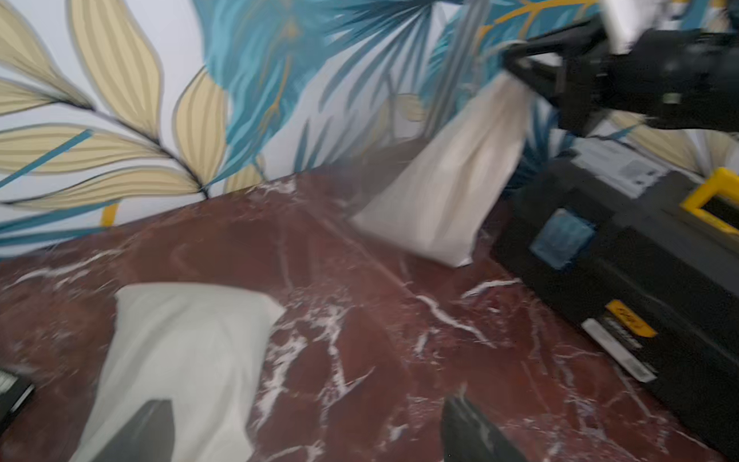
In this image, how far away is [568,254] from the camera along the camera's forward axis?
571 millimetres

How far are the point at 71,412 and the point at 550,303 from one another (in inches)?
24.51

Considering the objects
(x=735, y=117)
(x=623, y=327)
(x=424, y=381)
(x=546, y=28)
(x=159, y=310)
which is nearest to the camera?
(x=735, y=117)

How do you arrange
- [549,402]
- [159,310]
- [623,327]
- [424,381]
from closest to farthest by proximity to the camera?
1. [159,310]
2. [424,381]
3. [549,402]
4. [623,327]

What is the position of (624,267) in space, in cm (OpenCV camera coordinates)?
(30.6, 3.9, 53.8)

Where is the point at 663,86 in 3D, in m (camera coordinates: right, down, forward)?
(0.203, -0.097, 0.302)

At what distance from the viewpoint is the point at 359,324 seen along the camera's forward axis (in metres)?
0.516

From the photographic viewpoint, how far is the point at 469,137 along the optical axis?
436 mm

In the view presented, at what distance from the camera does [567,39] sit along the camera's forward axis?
13.00 inches

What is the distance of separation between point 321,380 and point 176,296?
0.611ft

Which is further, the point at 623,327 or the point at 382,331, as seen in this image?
the point at 623,327

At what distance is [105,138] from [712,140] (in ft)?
2.680

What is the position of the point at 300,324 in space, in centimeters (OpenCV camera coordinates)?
(-9.0, 10.9, 48.9)

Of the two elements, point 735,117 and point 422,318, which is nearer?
point 735,117

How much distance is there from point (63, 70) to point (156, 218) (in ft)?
0.748

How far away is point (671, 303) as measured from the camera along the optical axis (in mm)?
515

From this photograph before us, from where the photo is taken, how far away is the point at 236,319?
1.171 feet

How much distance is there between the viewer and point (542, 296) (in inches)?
24.99

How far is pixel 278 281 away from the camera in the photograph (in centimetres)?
52.1

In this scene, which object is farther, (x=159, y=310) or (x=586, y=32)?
(x=159, y=310)

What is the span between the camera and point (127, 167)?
1.538 ft

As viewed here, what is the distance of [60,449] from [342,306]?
329 millimetres

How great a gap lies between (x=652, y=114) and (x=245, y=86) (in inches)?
17.81
